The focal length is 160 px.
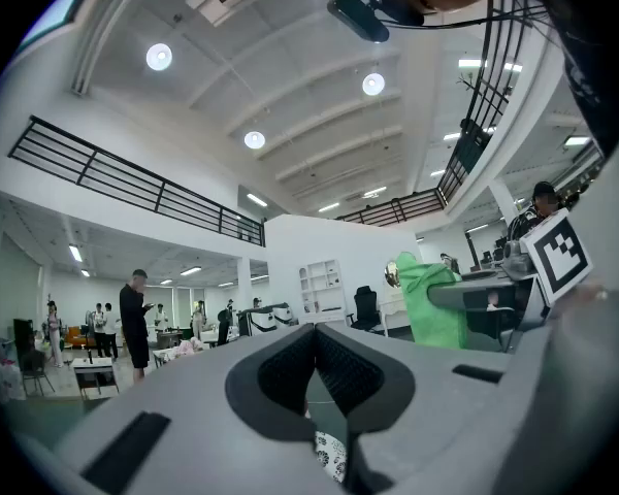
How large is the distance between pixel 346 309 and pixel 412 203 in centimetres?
400.3

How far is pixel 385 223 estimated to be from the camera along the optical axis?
467.9 centimetres

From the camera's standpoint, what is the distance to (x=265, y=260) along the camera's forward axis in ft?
14.35

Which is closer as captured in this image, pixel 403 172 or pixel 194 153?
pixel 194 153

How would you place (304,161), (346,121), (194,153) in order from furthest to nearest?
(304,161)
(346,121)
(194,153)

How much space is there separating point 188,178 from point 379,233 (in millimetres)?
4525

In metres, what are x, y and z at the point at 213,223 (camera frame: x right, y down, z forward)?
(-2.202, -0.557, 3.198)

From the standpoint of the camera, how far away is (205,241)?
2.79m

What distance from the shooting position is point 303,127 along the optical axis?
159.63 inches

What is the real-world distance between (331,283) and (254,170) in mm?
4466

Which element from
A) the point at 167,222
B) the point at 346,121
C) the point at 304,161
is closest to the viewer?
the point at 167,222

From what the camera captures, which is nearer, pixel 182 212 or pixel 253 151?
pixel 182 212

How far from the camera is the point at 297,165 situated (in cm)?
563.9

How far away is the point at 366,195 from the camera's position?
23.964 feet

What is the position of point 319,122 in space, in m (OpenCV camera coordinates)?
(0.291, -3.802, 3.948)

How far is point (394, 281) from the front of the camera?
2945 millimetres

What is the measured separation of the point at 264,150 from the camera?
4.70 m

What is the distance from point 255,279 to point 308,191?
4.79 meters

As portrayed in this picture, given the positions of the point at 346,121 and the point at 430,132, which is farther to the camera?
the point at 346,121

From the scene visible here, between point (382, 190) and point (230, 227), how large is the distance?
7.03m

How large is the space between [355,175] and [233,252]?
19.565 feet

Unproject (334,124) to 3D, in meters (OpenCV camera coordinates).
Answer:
(0.812, -4.005, 4.226)

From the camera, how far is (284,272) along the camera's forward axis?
3961mm
